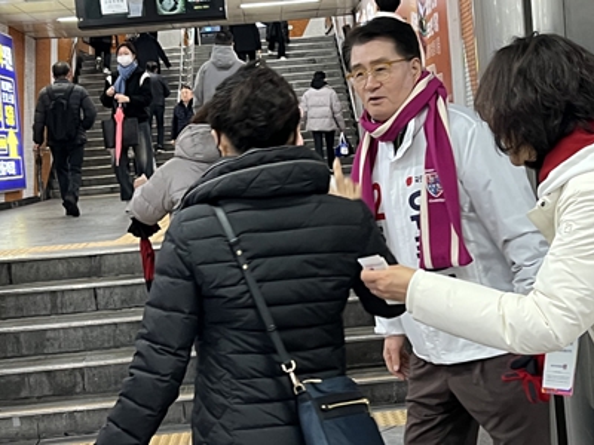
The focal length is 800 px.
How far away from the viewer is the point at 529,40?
4.80 ft

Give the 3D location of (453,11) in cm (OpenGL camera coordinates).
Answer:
(93, 125, -473)

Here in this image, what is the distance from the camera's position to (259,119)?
1.82m

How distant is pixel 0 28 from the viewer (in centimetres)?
1333

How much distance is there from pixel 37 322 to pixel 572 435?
11.5 ft

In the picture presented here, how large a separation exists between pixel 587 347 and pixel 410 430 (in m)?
0.77

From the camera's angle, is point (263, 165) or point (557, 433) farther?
point (557, 433)

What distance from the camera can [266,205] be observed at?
1.78m

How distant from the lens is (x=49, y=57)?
1546 centimetres

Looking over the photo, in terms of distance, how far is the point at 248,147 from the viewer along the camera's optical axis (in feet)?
6.07

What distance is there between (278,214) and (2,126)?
11.7 metres

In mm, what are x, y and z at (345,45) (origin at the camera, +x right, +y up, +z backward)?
(139, 513, -2315)

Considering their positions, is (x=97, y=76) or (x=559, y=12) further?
(x=97, y=76)

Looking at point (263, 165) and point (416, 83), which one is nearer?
point (263, 165)

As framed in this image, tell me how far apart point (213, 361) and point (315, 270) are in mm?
306

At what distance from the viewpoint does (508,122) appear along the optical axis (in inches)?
56.1

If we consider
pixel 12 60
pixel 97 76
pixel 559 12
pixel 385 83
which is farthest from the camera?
pixel 97 76

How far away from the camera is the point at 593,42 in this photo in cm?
266

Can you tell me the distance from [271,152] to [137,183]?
241 cm

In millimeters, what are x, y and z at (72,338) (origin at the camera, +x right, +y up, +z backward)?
(-1398, -724, -4991)

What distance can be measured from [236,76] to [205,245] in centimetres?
50

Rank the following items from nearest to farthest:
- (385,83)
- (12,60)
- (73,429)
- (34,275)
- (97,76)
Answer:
1. (385,83)
2. (73,429)
3. (34,275)
4. (12,60)
5. (97,76)

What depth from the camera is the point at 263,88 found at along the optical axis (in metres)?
1.84
